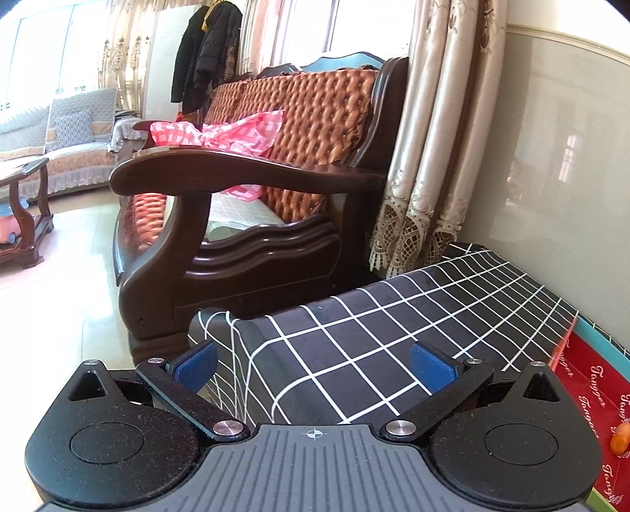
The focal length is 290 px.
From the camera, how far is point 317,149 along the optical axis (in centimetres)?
72.7

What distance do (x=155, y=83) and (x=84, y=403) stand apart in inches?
116.61

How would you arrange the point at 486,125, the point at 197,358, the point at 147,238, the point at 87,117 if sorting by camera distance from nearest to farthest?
1. the point at 197,358
2. the point at 486,125
3. the point at 147,238
4. the point at 87,117

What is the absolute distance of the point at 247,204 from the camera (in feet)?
2.545

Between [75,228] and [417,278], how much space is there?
177.8 centimetres

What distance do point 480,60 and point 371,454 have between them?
2.111ft

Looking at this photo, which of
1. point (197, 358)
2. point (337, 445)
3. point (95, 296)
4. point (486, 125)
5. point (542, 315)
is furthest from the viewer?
point (95, 296)

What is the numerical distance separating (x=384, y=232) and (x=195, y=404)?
1.934ft

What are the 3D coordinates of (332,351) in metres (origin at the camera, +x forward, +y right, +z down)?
(0.237, 0.014, 0.066)

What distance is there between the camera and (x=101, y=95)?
70.95 inches

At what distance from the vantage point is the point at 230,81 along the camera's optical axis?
1.481 meters

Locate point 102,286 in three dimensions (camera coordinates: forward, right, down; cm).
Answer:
(93.9, -83.3, 5.8)

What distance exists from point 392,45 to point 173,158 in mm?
827

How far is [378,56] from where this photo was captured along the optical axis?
0.634 meters

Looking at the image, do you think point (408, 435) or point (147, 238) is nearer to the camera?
point (408, 435)

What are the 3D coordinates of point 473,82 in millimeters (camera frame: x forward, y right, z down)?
(420, 306, -367)

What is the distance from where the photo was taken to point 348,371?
0.220m

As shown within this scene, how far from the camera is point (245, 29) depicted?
1318 millimetres

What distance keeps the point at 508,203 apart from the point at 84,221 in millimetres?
1997

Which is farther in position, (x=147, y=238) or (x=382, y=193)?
(x=382, y=193)

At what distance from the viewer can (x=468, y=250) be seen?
52.0 cm

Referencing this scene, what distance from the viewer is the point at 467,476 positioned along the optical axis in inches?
1.61

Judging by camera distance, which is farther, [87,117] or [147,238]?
[87,117]
